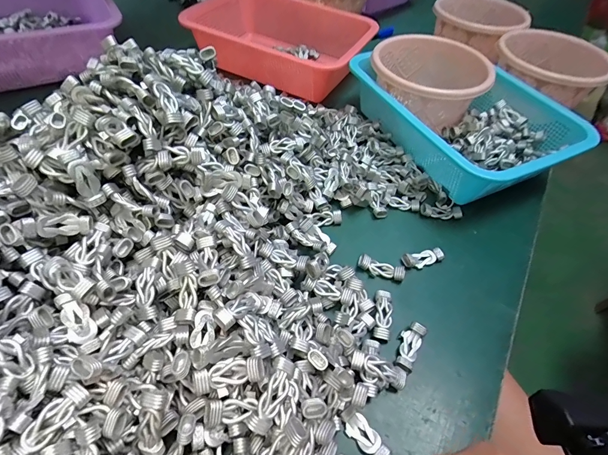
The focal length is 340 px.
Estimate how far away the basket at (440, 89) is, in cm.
45.8
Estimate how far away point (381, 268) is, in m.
0.33
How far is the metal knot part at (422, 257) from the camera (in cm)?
34.3
